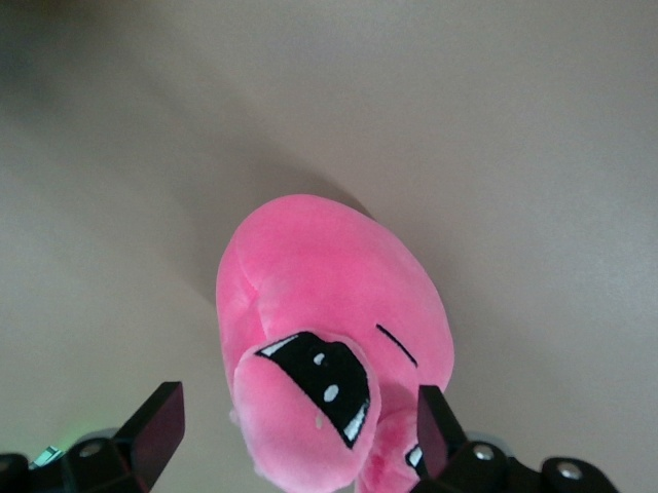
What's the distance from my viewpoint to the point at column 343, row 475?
145 mm
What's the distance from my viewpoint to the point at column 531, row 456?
388 mm
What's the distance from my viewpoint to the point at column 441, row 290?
333 mm
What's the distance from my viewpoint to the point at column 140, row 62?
291 mm
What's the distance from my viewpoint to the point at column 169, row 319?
372 mm
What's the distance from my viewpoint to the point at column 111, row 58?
292 mm
